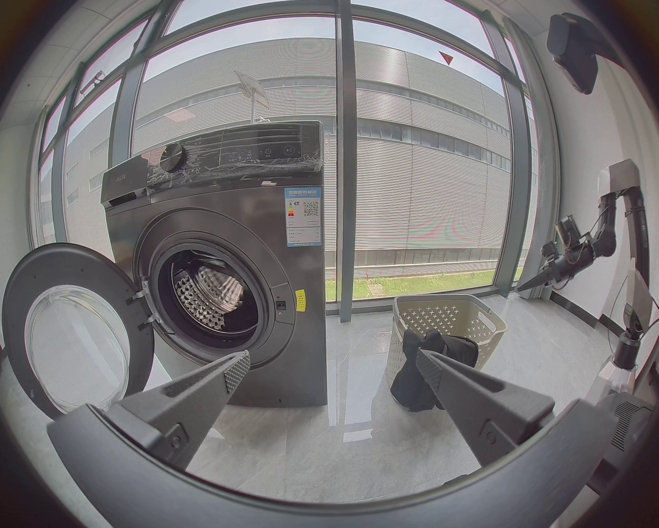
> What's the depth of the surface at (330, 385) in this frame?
64.1 centimetres.
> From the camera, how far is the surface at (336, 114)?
76.3 centimetres.
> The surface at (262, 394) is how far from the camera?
48.6 centimetres.
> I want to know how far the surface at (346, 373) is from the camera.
69.9 centimetres.
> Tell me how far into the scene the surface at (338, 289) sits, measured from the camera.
105.1 centimetres.
